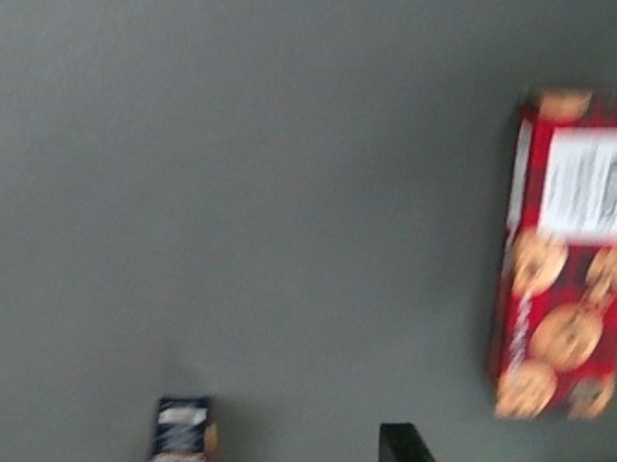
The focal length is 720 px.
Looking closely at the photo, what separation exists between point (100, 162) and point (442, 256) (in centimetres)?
22.9

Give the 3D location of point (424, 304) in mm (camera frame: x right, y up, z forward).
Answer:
(76, -49, 496)

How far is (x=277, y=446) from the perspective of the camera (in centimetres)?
53.4

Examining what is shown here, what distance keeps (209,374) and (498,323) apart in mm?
198

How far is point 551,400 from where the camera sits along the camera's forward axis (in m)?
0.49

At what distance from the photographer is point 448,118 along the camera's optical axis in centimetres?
44.5

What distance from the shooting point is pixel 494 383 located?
0.51m

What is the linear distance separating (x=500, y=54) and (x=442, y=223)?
110mm

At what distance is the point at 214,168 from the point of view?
1.456ft

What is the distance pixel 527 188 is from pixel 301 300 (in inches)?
6.31

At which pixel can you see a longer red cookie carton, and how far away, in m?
(577, 251), 0.447 m

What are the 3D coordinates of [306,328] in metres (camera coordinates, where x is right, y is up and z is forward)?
(-0.003, -0.067, 0.499)

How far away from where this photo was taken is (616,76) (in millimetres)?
444

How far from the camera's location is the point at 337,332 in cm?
50.2

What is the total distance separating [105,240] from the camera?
0.46 m
